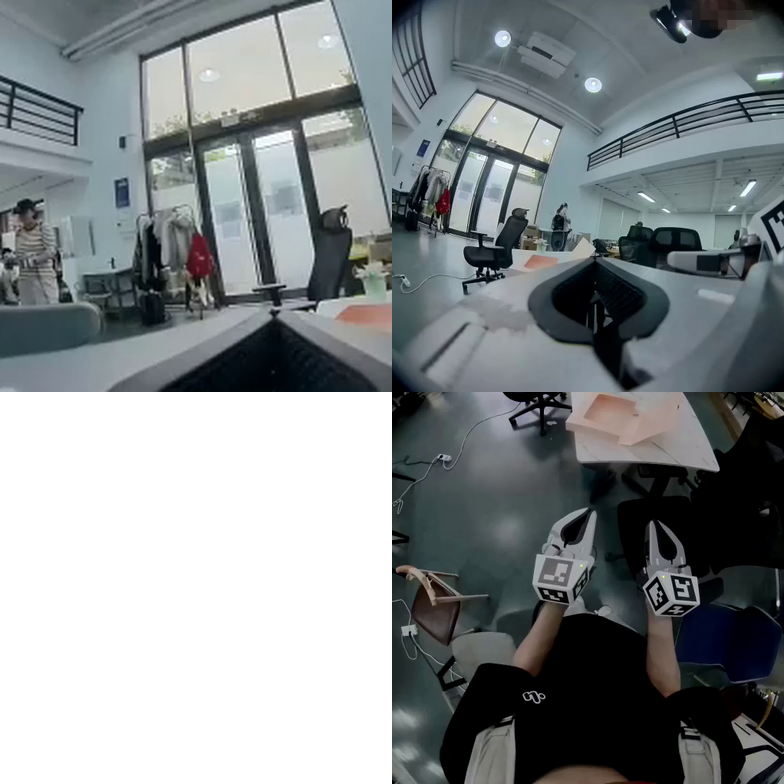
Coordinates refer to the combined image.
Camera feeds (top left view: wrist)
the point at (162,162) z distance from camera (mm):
4672
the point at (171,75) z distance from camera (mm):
4741
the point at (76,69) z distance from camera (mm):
5326
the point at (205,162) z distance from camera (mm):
4308
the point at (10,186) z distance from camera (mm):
6046
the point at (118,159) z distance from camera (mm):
4755
